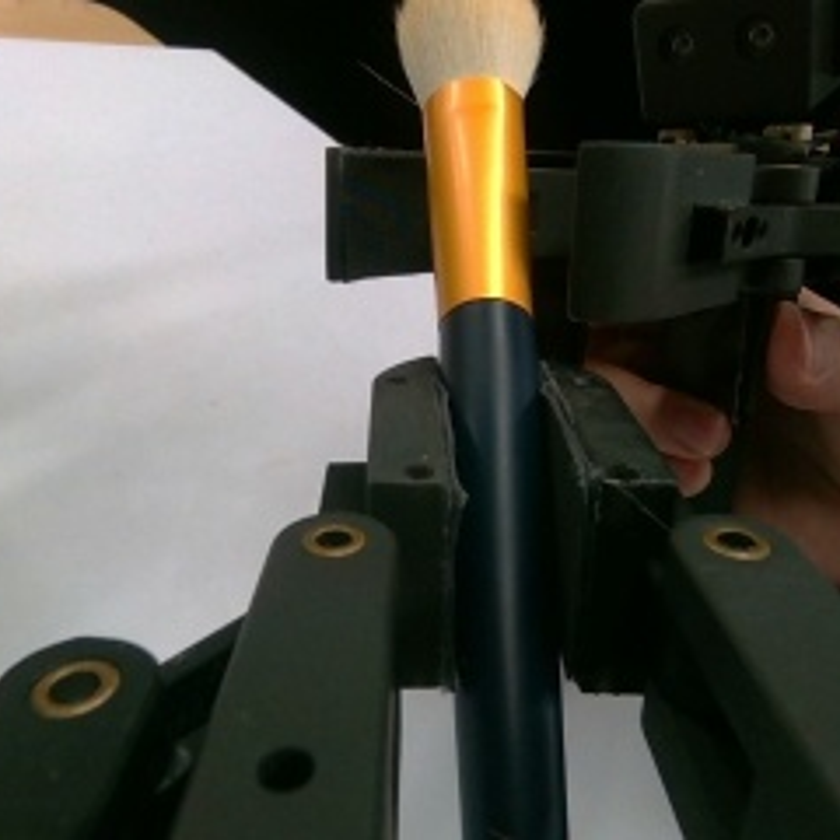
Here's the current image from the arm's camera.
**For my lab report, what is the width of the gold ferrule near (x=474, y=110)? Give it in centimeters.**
About 1.3 centimeters

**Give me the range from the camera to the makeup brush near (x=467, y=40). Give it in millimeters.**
About 111 millimeters

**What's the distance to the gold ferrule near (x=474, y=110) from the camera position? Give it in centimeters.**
About 10.9 centimeters

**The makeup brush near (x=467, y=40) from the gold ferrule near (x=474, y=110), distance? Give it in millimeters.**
About 12 millimeters

